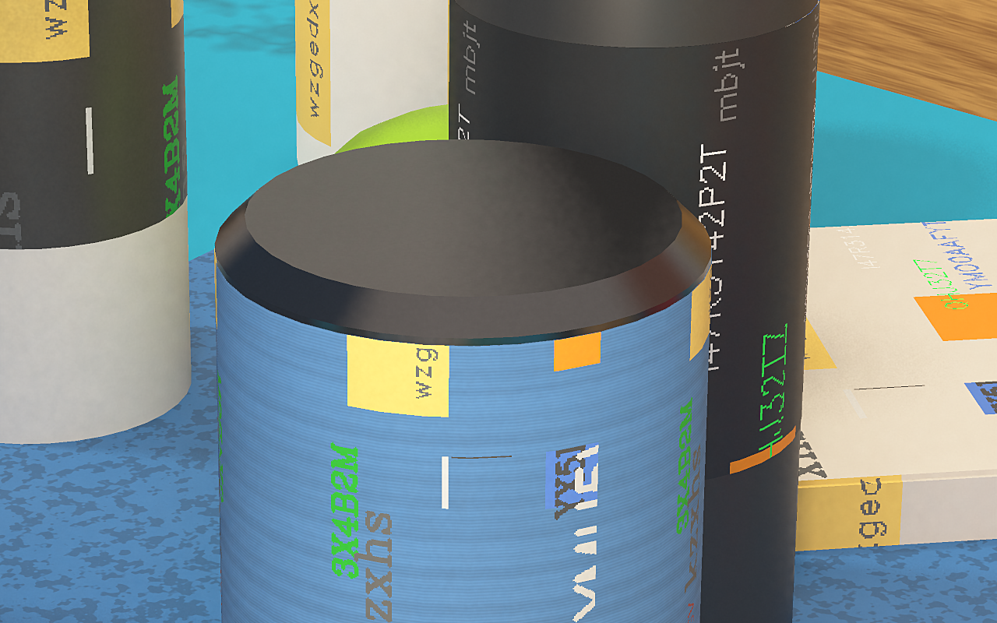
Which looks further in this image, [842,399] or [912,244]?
[912,244]

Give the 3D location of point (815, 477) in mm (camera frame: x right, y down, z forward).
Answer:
(57, 30, 689)

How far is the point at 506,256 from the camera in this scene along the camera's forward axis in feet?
1.62

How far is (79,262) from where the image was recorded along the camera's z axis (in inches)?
28.35

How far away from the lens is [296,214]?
1.662 ft

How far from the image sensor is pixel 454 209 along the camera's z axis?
509 millimetres

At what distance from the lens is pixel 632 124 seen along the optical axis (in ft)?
1.96

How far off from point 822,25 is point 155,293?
51.7cm

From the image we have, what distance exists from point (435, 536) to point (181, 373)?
0.27 metres

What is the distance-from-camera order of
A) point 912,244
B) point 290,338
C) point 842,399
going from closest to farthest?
1. point 290,338
2. point 842,399
3. point 912,244

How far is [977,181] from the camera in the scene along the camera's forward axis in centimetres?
87.1

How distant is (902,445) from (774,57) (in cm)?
12.1

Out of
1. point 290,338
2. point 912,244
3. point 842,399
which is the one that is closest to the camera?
point 290,338

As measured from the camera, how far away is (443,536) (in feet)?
1.60

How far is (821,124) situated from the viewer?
905 mm

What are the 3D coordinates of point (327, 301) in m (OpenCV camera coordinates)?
(-0.022, -0.001, 0.484)

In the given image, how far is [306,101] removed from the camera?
2.774ft

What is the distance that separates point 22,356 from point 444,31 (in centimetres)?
13.9

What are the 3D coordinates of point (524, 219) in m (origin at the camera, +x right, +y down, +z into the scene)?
(0.003, -0.012, 0.506)

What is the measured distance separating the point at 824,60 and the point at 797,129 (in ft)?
2.00

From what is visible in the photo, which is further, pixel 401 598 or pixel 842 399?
pixel 842 399

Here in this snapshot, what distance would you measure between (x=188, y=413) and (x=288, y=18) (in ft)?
0.82
